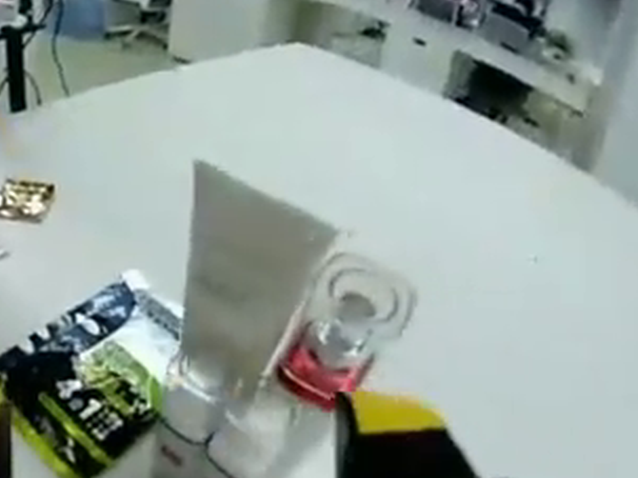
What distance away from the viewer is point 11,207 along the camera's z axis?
360 millimetres

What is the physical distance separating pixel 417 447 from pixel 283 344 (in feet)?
0.316

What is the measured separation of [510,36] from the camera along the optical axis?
302.6cm

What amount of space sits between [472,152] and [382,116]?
0.189 metres

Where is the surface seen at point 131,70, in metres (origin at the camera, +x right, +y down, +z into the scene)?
(-1.179, -1.111, 2.556)

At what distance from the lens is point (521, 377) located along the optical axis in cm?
38.6

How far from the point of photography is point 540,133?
2.887 m

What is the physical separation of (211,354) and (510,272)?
44.7cm

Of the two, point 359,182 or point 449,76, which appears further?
point 449,76

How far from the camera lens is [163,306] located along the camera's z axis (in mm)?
332

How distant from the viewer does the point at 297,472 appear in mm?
262

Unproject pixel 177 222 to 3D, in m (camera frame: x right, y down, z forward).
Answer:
(-0.138, -0.016, 0.421)

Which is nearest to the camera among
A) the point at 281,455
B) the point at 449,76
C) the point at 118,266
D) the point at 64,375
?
the point at 281,455

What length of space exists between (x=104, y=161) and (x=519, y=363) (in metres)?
0.508

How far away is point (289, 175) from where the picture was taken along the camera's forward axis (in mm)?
550

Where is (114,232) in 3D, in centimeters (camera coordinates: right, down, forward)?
(-18.9, -0.5, 38.3)

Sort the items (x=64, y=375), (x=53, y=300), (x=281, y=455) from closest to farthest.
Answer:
(x=281, y=455) → (x=64, y=375) → (x=53, y=300)

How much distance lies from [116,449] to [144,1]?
11.027ft

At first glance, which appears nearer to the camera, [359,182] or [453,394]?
[453,394]

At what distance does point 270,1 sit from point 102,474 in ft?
9.066

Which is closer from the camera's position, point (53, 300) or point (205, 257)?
point (205, 257)

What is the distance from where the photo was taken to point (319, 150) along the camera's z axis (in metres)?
0.628

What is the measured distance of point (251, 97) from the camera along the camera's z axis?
0.734 meters
